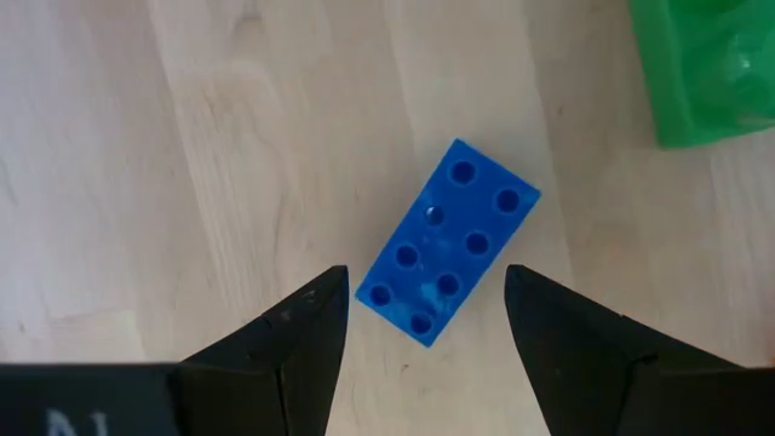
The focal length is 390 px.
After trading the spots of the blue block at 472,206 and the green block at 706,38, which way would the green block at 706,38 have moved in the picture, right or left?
Left.
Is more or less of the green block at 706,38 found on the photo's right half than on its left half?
More.
